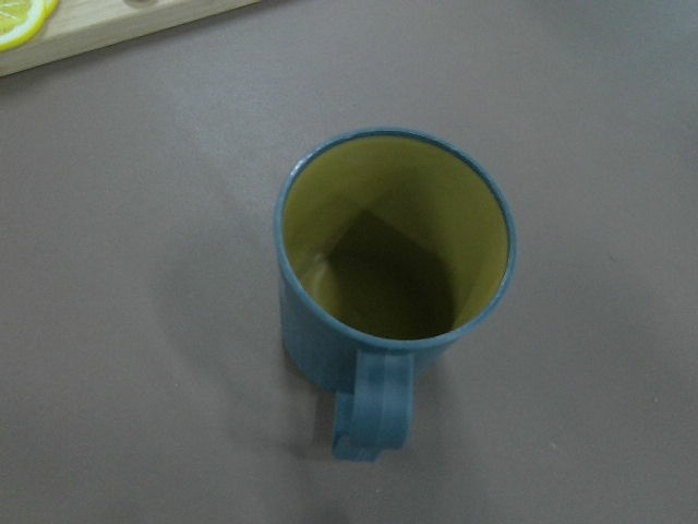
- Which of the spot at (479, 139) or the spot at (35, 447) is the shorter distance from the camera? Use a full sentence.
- Depth-wise, of the spot at (479, 139) and the spot at (35, 447), the nearer is the spot at (35, 447).
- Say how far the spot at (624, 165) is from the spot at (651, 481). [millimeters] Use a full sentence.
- The vector from the spot at (624, 165) to the spot at (651, 481) has a length of 189 millimetres.
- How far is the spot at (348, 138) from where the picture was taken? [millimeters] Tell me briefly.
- The spot at (348, 138) sits 181 millimetres from the camera.
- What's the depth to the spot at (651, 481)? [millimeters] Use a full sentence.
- Along the camera's viewing axis, the spot at (651, 481) is 237 millimetres out.
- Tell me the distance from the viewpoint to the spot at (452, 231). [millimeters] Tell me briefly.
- The spot at (452, 231) is at a depth of 210 millimetres.
